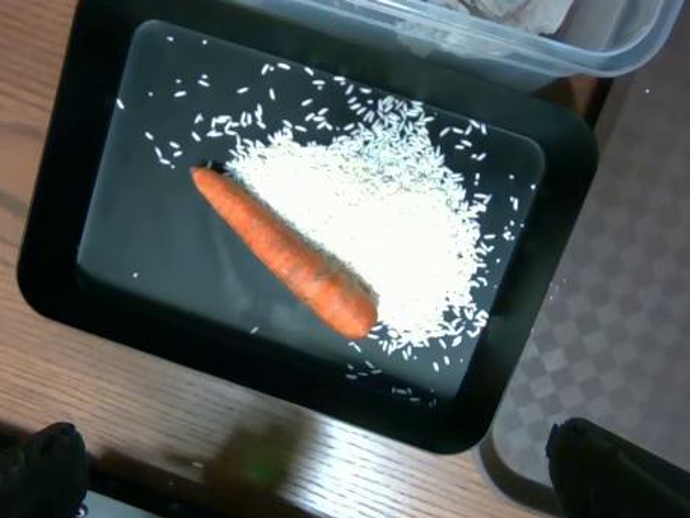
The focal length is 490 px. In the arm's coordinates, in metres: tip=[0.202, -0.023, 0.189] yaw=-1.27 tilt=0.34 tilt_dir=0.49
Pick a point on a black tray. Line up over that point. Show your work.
Black tray: pixel (114, 227)
Where the gripper would land: (333, 299)
Gap right in the image: about -0.135 m
Gap up in the image: about 0.035 m
Image right, in the arm's axes = (cos(yaw), sin(yaw)) = (cos(-1.27), sin(-1.27)) = (0.296, -0.955)
Image up, in the arm's axes = (-sin(yaw), cos(yaw)) = (0.955, 0.296)
Move = gap right * image right + gap up * image up = -0.135 * (0.296, -0.955) + 0.035 * (0.955, 0.296) = (-0.007, 0.139) m
Target = tip + move = (0.202, -0.023) + (-0.007, 0.139) = (0.195, 0.116) m
Length of the move = sqrt((-0.007)^2 + 0.139^2) = 0.139 m
Lined up before the move (within 0.02 m)? 0.139 >= 0.02, so no
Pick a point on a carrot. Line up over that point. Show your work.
Carrot: pixel (279, 271)
Where the gripper would land: (333, 299)
Gap right in the image: about -0.031 m
Gap up in the image: about 0.013 m
Image right, in the arm's axes = (cos(yaw), sin(yaw)) = (cos(-1.27), sin(-1.27)) = (0.296, -0.955)
Image up, in the arm's axes = (-sin(yaw), cos(yaw)) = (0.955, 0.296)
Move = gap right * image right + gap up * image up = -0.031 * (0.296, -0.955) + 0.013 * (0.955, 0.296) = (0.003, 0.033) m
Target = tip + move = (0.202, -0.023) + (0.003, 0.033) = (0.205, 0.010) m
Length of the move = sqrt(0.003^2 + 0.033^2) = 0.033 m
Lined up before the move (within 0.02 m)? 0.033 >= 0.02, so no
